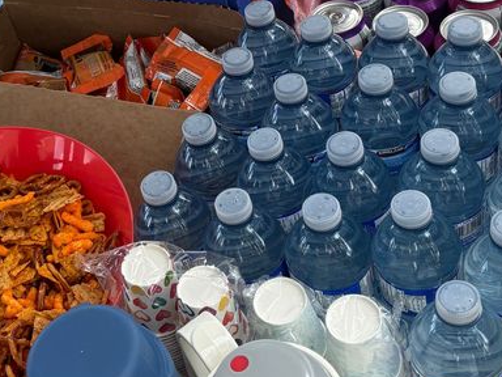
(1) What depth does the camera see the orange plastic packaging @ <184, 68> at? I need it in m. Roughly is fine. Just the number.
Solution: 1.60
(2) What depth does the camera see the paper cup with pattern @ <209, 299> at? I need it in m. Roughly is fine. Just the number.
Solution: 1.18
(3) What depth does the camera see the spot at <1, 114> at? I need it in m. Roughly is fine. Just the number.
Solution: 1.56
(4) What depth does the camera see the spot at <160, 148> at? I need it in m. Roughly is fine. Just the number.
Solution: 1.47
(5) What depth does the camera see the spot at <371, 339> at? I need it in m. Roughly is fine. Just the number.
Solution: 1.13
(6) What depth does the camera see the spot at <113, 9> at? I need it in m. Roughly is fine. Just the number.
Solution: 1.69
